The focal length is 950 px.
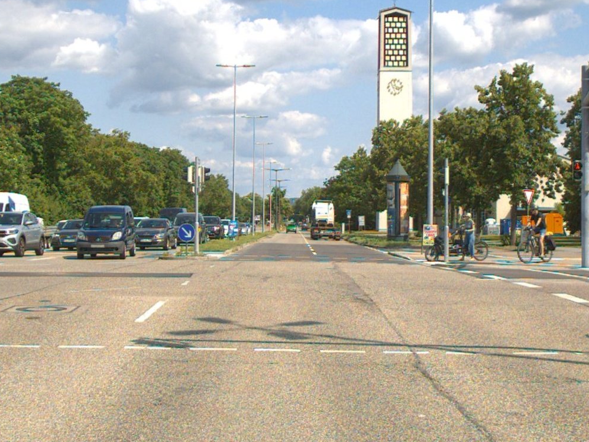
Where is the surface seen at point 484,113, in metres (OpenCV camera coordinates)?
(10.74, -5.77, 53.91)

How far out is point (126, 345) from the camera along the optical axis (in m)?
10.4

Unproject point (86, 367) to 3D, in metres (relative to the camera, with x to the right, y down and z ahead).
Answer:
(-1.94, 1.30, 8.91)

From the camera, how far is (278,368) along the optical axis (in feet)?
29.8

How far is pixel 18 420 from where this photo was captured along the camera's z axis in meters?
6.83

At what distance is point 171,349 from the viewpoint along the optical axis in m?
10.2

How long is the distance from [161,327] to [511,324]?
15.2ft

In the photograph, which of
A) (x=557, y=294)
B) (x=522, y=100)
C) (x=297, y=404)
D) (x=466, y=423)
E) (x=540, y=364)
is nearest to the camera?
(x=466, y=423)

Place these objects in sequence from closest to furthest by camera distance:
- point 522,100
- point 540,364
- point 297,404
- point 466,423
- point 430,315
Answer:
point 466,423
point 297,404
point 540,364
point 430,315
point 522,100

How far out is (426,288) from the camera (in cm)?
1821

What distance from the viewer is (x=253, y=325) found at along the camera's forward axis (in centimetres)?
1244

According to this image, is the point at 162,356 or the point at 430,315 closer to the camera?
the point at 162,356

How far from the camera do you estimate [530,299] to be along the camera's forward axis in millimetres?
15869

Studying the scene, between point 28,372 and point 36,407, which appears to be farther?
point 28,372

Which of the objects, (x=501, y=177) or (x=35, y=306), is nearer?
(x=35, y=306)

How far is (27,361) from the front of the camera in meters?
9.31

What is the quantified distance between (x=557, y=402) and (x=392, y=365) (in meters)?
1.95

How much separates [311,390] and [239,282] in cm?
1132

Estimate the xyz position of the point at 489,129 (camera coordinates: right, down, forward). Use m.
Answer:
(11.14, -4.96, 54.31)

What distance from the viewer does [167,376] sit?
859 cm

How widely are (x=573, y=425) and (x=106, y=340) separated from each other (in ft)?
18.6

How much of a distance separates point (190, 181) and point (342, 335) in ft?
79.7

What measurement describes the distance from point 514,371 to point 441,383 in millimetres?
1048
